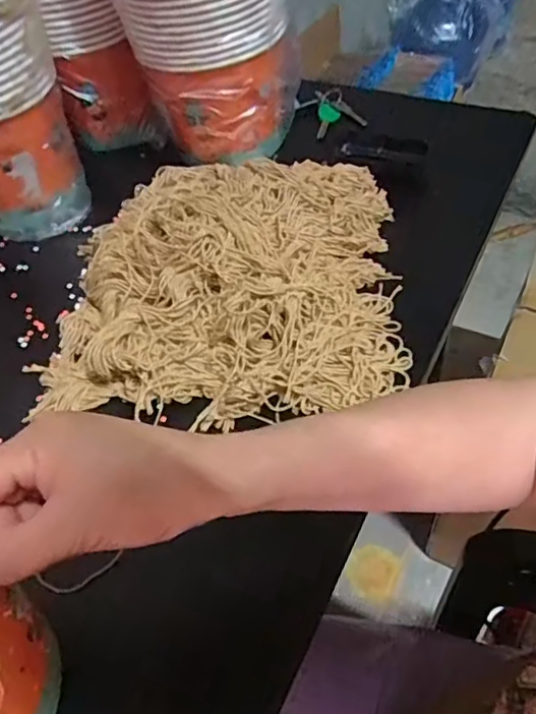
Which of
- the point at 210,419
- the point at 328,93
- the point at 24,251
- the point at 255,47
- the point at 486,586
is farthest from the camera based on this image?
the point at 328,93

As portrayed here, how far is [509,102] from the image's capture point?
6.836 ft

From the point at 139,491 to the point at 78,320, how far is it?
32.7cm

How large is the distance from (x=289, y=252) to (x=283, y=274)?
4.5 centimetres

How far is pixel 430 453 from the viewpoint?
306mm

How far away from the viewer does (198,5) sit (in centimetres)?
57.1

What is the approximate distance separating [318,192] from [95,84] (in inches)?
12.75

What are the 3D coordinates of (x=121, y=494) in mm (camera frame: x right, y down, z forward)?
(-61, 57, 246)

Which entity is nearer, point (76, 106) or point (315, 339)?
point (315, 339)

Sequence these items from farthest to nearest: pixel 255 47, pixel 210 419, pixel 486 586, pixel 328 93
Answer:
1. pixel 328 93
2. pixel 255 47
3. pixel 486 586
4. pixel 210 419

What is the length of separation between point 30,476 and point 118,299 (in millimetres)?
300

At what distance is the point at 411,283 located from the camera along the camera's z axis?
0.77 meters

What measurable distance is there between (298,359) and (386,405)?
14.9cm

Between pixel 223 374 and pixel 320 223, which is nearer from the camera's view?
pixel 223 374

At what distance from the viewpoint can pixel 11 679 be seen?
0.931 feet

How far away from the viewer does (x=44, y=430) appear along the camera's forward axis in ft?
0.82

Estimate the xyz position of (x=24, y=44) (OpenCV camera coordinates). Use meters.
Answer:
(-0.232, -0.299, 0.552)

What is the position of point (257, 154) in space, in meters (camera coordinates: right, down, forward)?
(-0.012, -0.233, 0.669)

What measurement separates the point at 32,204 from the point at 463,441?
0.54m

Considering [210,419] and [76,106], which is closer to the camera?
[210,419]

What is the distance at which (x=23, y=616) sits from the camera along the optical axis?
310mm

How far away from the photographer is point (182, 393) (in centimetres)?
46.7

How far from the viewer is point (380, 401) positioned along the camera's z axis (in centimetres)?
32.7
